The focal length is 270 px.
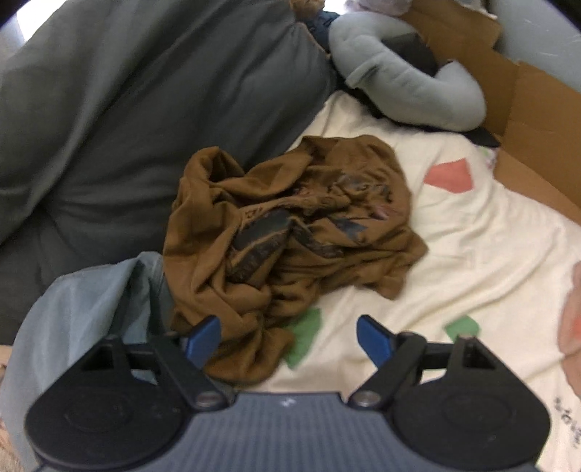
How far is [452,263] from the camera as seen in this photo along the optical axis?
0.869 feet

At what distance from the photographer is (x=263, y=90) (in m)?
0.293

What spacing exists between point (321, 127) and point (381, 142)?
0.303 ft

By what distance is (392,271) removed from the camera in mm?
265

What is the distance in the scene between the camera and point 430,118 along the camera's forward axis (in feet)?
1.003

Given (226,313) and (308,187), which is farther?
(308,187)

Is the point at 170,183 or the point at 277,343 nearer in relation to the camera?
the point at 277,343

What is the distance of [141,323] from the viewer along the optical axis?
177 millimetres

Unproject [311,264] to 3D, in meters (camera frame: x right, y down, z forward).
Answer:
(0.020, 0.013, 0.233)

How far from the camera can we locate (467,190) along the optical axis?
0.287 m

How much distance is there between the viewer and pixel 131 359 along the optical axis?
0.078 meters

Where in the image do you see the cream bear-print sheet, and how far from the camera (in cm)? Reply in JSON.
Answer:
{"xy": [490, 254], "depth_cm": 26.2}

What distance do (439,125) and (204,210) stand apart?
1.127ft

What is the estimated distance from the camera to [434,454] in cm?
3.4

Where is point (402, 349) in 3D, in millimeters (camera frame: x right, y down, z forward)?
(40, 35, 81)

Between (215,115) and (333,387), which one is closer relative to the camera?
(333,387)

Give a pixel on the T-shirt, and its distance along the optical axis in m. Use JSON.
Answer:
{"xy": [291, 232], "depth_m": 0.214}

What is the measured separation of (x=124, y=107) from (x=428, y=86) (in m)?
0.380

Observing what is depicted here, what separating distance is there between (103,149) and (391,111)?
37.4 cm
